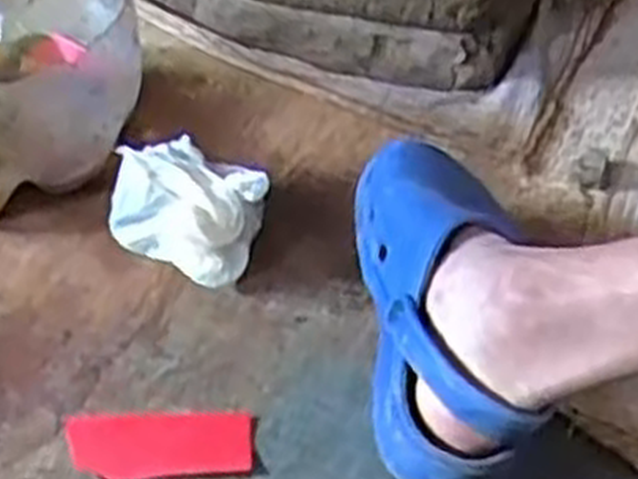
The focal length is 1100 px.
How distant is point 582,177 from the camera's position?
873mm

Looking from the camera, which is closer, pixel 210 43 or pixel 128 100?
pixel 128 100

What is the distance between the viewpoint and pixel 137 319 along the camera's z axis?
0.748m

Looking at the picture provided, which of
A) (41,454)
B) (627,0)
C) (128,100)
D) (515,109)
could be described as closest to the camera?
(41,454)

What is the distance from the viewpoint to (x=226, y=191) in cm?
74.5

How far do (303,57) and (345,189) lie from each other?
166mm

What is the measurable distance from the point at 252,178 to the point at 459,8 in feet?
0.920

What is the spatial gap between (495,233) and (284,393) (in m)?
0.168

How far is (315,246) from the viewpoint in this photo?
794 millimetres

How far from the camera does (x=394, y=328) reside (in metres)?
0.656

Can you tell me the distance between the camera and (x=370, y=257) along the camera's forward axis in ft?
2.415

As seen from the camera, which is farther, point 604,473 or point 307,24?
point 307,24

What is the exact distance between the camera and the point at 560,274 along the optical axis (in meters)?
0.597

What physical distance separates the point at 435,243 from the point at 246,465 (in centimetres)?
17.4

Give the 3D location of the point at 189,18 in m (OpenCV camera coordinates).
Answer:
(-0.119, -0.204, 1.008)

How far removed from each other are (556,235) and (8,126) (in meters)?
0.412

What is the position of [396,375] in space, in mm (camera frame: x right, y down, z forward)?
(44, 79, 641)

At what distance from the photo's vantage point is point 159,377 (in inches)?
28.06

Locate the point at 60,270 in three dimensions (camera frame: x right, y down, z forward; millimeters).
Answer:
(-183, 22, 778)

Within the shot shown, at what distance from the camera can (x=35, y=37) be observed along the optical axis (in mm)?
957

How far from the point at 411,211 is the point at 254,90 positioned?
11.42 inches

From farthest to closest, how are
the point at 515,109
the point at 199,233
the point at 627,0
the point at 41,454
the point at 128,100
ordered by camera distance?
the point at 627,0
the point at 515,109
the point at 128,100
the point at 199,233
the point at 41,454
